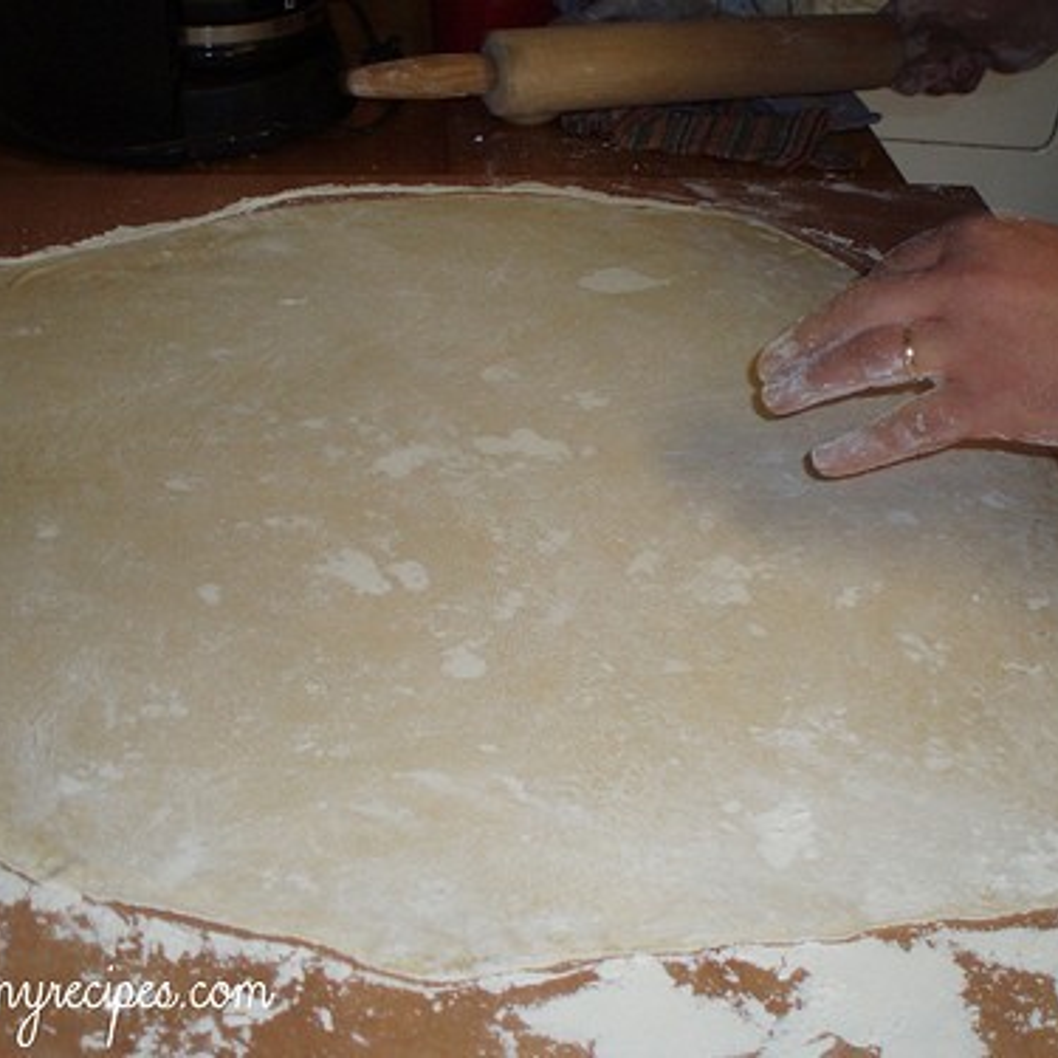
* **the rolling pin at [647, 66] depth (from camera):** 135.8 centimetres
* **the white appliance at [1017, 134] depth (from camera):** 177.6 centimetres
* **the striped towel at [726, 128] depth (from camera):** 140.5 centimetres
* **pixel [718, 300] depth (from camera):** 123.2 centimetres
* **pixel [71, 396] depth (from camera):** 113.2 centimetres
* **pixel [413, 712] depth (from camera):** 98.9 centimetres
